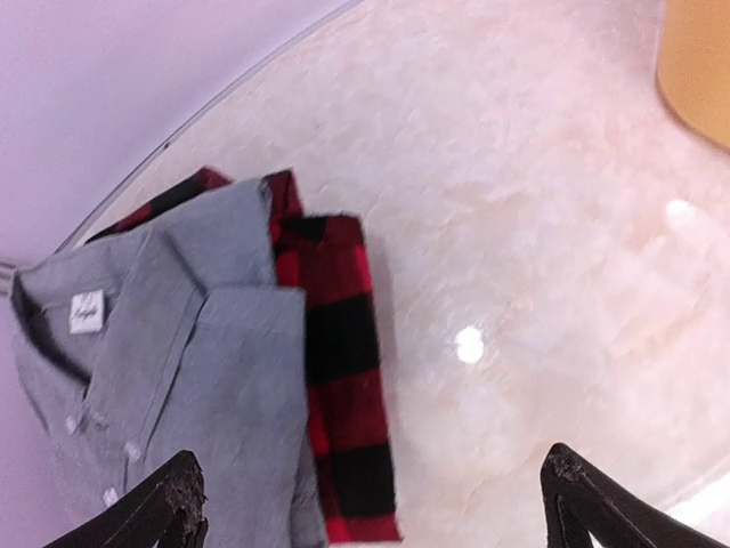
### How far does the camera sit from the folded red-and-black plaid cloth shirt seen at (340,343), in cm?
20.0 cm.

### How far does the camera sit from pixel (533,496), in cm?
17.6 cm.

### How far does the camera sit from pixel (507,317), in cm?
20.1 cm.

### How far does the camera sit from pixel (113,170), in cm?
35.2 cm.

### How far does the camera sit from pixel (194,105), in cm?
33.8 cm.

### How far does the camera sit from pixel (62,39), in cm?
21.2 cm.

